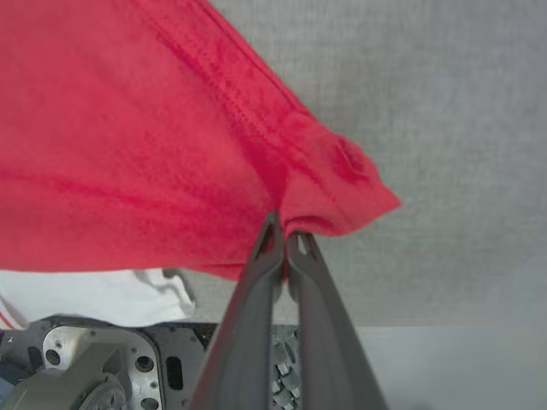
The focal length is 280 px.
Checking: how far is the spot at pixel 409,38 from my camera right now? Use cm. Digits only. 11.7
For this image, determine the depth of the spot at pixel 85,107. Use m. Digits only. 0.126
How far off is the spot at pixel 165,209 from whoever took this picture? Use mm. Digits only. 131
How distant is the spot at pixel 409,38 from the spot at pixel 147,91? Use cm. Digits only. 11.8
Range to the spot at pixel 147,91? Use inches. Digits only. 4.9
